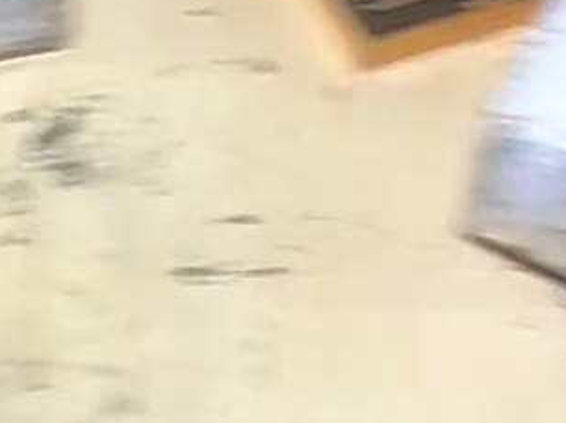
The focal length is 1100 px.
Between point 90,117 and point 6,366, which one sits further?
point 90,117

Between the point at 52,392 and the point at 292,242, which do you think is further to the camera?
the point at 292,242

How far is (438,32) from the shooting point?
769mm

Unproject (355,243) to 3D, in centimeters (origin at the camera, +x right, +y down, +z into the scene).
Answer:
(4.3, 1.9, 67.3)

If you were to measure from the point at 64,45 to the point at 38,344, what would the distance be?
23.9 centimetres

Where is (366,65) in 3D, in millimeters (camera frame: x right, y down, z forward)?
(58, -102, 767)

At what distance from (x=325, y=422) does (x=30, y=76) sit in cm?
31.7

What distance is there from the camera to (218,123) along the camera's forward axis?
73.5 cm

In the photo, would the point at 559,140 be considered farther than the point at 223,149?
No

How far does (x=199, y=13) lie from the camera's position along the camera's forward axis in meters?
0.79

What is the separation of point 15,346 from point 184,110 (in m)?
0.20

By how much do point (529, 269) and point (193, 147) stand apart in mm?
224

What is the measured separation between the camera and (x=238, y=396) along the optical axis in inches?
23.63

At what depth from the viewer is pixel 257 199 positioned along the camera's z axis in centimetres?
69.5

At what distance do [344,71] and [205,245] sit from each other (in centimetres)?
17.7

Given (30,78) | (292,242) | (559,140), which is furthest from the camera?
(30,78)

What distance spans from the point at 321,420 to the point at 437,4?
0.32 m

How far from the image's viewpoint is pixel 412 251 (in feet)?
2.21

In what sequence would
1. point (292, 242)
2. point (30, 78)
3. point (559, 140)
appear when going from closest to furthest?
point (559, 140) < point (292, 242) < point (30, 78)

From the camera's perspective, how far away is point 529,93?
2.009 feet

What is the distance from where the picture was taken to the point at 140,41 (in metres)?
0.77

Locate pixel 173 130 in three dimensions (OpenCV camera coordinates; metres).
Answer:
(-0.073, -0.054, 0.729)

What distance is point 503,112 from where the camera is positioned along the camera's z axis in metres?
0.61
